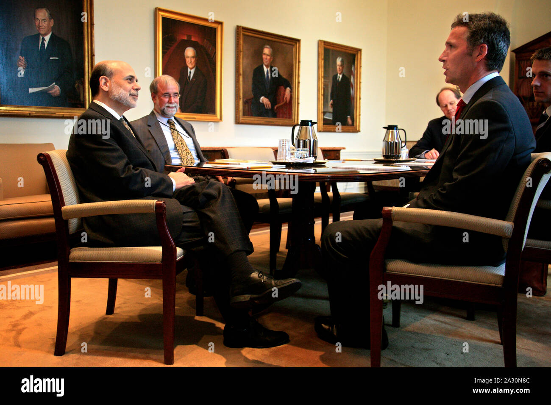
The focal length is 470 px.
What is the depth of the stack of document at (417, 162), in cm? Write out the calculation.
Edges: (394, 163), (434, 163)
Actual size ≈ 29.9 cm
Size in the image = 434 − 394 = 40 px
Distance = focal length × actual size / size in the image = 470 × 29.9 / 40 = 351.3 cm
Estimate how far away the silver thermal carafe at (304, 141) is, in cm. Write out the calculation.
Edges: (309, 119), (309, 156)
Actual size ≈ 22.9 cm
Size in the image = 156 − 119 = 37 px
Distance = focal length × actual size / size in the image = 470 × 22.9 / 37 = 290.9 cm
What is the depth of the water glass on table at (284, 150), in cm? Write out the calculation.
Edges: (283, 138), (283, 161)
Actual size ≈ 14.7 cm
Size in the image = 161 − 138 = 23 px
Distance = focal length × actual size / size in the image = 470 × 14.7 / 23 = 300.4 cm
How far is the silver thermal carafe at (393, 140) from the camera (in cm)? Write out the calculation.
Edges: (394, 124), (394, 159)
Actual size ≈ 26.0 cm
Size in the image = 159 − 124 = 35 px
Distance = focal length × actual size / size in the image = 470 × 26.0 / 35 = 349.1 cm
